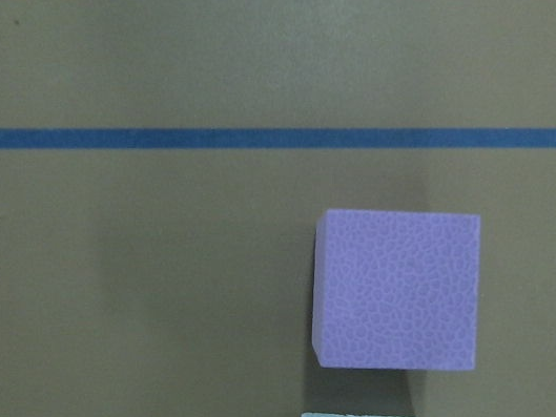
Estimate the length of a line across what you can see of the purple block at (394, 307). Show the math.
True size ≈ 6.0 cm
Edge pixels: (393, 368), (398, 212)
Apparent size = √((398 - 393)² + (368 - 212)²) = 156 px
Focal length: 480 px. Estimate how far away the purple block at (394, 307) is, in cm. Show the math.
Distance = focal length × true size / apparent size = 480 × 6.0 / 156 = 18.5 cm
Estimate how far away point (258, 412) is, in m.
0.245
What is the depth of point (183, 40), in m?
0.245
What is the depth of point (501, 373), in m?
0.250
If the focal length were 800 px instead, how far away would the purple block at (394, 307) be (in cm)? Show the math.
Distance = focal length × true size / apparent size = 800 × 6.0 / 156 = 30.8 cm
